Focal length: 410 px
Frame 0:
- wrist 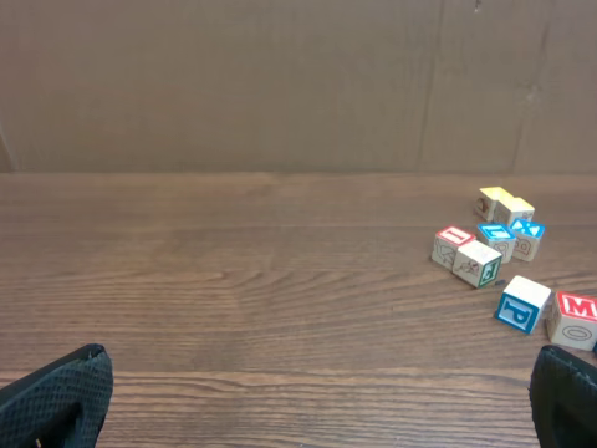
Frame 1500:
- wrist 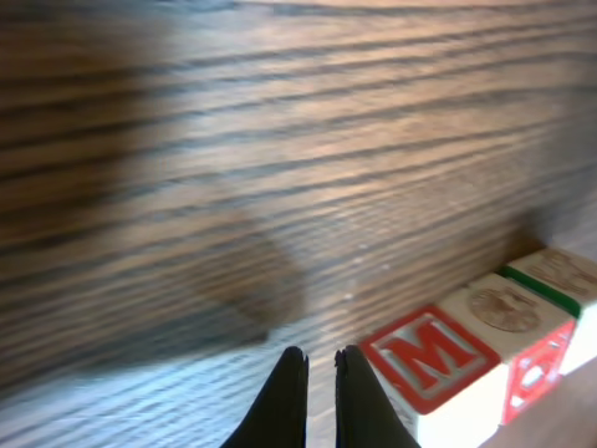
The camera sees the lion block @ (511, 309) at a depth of 12 centimetres.
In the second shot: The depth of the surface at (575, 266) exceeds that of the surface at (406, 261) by 2 centimetres.
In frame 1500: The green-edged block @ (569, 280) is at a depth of 13 centimetres.
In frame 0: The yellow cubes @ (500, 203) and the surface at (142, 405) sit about 41 centimetres from each other.
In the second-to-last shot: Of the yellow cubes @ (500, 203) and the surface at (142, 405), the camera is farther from the yellow cubes @ (500, 203).
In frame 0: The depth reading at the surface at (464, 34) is 52 centimetres.
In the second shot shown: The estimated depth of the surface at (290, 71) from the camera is 8 centimetres.
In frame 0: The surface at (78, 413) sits 8 centimetres from the camera.
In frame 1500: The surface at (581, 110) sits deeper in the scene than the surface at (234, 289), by 4 centimetres.
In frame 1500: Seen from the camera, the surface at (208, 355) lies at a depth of 10 centimetres.
